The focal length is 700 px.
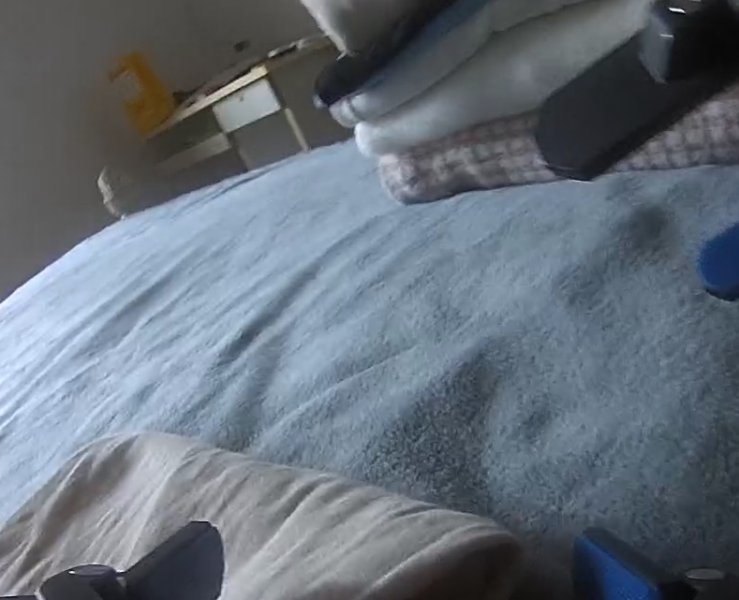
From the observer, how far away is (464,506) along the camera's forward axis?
0.179 metres

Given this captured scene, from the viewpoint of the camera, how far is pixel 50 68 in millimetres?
2040

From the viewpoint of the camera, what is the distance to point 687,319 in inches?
8.12

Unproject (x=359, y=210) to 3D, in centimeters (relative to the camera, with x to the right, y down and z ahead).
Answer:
(-0.8, -6.7, 52.2)

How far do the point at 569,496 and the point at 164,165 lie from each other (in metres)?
2.155

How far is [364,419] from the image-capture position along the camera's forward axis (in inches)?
9.56

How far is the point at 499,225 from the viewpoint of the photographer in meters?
0.350

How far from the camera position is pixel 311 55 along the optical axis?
1.804 meters

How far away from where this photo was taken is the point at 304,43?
1816 mm

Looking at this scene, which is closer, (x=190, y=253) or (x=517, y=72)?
(x=517, y=72)

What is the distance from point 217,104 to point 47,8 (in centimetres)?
79.9

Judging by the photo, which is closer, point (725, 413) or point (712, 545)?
point (712, 545)

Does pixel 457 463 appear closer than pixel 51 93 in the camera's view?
Yes

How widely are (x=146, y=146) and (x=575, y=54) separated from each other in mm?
2016

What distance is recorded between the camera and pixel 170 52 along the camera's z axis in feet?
7.488

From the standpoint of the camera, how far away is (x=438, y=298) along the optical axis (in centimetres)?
30.6

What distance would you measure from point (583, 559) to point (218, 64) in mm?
2475

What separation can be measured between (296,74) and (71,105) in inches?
32.74

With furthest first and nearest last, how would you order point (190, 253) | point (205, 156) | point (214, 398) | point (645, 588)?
point (205, 156)
point (190, 253)
point (214, 398)
point (645, 588)

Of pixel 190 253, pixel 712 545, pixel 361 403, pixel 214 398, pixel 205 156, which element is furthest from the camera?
pixel 205 156

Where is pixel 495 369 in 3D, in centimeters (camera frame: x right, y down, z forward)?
(4.2, 2.3, 23.3)

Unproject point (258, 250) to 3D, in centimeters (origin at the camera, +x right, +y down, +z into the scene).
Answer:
(-9.2, -4.2, 58.3)

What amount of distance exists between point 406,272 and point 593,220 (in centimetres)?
9.8
